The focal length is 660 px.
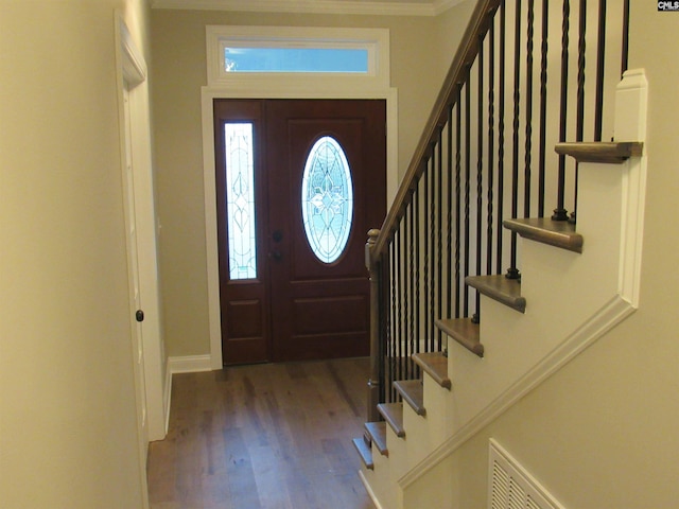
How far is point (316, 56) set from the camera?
514 cm

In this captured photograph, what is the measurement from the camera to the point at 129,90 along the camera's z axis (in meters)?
3.60

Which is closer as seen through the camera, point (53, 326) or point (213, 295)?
point (53, 326)

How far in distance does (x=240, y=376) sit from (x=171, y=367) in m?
0.55

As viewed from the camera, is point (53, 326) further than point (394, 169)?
No

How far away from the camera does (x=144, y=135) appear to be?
3.70m

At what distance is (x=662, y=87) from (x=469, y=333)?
3.33 feet

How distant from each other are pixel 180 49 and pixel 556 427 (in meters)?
4.17

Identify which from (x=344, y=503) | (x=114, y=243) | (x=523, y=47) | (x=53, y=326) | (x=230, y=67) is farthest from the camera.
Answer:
(x=230, y=67)

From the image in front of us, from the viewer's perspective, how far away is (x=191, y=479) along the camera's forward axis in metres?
3.46

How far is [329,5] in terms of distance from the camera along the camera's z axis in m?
5.01

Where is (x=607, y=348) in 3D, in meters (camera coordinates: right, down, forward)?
(0.55, 0.19, 1.37)

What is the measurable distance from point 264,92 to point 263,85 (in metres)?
0.06

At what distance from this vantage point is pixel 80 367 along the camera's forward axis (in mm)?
1471

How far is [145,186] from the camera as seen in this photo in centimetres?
373

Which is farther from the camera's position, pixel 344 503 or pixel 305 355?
pixel 305 355

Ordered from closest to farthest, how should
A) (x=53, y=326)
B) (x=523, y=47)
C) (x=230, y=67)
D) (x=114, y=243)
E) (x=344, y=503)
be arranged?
1. (x=53, y=326)
2. (x=114, y=243)
3. (x=344, y=503)
4. (x=523, y=47)
5. (x=230, y=67)

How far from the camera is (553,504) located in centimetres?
162

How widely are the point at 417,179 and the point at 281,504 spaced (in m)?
1.73

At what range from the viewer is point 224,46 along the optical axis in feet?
16.3

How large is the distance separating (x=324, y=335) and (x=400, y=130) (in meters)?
1.77

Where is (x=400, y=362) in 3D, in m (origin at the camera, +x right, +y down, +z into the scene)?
(0.26, 0.46, 2.84)

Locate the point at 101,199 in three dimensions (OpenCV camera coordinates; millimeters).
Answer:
(-670, -154, 1856)
